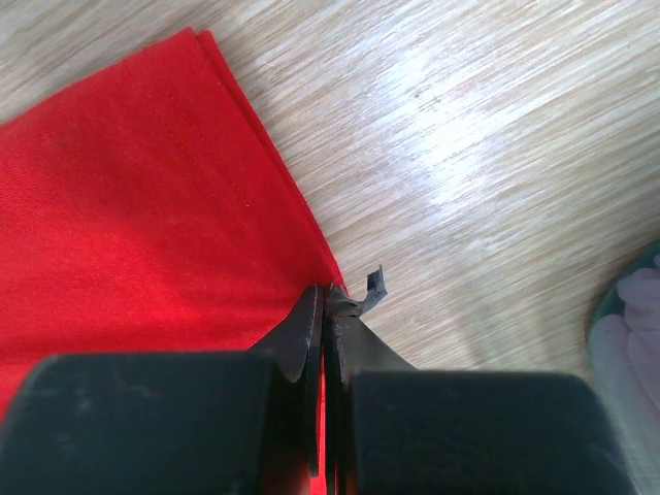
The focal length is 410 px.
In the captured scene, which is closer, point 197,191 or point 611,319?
point 197,191

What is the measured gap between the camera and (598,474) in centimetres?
2.9

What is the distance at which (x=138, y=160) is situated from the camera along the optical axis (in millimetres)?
122

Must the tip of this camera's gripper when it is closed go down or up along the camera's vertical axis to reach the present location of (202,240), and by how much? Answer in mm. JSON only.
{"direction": "up", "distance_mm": 20}

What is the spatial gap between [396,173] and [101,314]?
4.57 inches

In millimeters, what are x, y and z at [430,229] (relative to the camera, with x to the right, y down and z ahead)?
(36, -6, 148)

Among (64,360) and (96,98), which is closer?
(64,360)

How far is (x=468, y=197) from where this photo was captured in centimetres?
14.4

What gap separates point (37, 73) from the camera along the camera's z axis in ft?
0.368

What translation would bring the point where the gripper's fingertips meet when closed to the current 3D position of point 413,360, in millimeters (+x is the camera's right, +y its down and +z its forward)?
(39, 32, 28)

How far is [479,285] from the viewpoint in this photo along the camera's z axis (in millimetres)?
162

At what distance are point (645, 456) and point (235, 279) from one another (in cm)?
16.6

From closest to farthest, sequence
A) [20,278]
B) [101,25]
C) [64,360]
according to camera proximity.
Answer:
[64,360] → [101,25] → [20,278]

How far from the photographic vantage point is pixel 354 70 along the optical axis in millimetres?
120

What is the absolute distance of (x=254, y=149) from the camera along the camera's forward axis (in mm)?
125

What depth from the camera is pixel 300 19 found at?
0.112 metres

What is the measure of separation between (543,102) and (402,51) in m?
0.051

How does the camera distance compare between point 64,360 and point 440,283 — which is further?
point 440,283

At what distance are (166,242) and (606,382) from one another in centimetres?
18.2

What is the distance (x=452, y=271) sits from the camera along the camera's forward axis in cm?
15.8

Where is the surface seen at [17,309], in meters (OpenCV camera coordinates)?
(-0.110, 0.022, 0.140)

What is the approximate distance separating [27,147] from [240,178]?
6.1cm

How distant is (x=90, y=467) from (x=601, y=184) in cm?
17.0

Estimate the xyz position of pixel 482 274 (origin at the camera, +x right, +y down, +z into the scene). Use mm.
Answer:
(60, 11, 160)

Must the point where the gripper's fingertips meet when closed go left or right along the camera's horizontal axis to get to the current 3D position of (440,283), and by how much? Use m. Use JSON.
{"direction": "right", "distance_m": 0.046}

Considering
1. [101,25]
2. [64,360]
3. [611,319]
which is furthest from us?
[611,319]

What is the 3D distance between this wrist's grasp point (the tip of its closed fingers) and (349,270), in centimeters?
1.3
